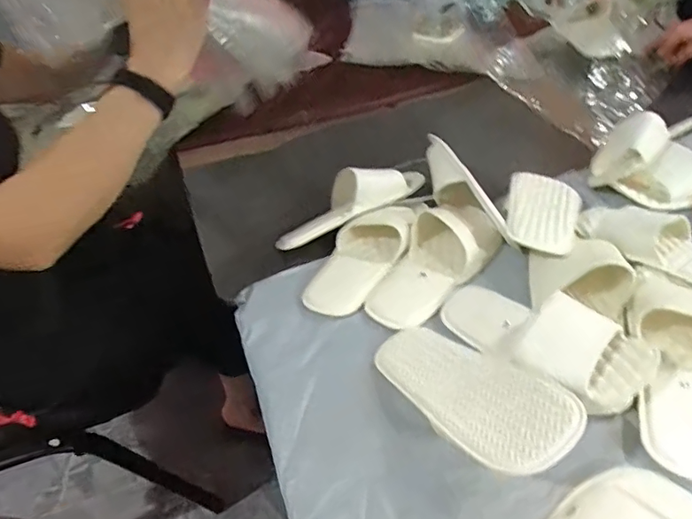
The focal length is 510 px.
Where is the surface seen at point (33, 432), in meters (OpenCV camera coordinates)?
(-0.496, 0.276, 0.834)

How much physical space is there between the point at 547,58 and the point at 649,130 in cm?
38.7

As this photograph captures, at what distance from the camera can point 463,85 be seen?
1031 mm

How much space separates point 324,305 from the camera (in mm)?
641

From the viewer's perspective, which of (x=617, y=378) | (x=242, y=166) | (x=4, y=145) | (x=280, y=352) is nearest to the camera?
(x=617, y=378)

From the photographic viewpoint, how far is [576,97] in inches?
40.67

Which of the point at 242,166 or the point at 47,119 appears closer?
the point at 242,166

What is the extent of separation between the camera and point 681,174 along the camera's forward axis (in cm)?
69.4

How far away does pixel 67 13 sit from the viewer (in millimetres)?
626

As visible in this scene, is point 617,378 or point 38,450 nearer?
point 617,378

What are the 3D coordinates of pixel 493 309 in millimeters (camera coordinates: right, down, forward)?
(176, 60, 594)

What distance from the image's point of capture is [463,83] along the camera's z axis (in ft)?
3.412

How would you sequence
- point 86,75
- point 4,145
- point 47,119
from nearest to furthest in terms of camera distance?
point 4,145 → point 86,75 → point 47,119

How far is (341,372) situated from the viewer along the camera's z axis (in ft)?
1.904

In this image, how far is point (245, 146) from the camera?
0.990 metres

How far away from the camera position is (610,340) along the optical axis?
1.588 ft

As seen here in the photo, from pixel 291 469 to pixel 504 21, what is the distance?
3.708 ft

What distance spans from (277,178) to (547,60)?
1.989ft

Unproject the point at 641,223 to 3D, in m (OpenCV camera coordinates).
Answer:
(0.377, -0.046, 0.624)

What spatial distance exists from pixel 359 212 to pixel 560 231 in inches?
10.80

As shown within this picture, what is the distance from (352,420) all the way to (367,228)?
11.34 inches

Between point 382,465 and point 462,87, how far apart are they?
0.803m
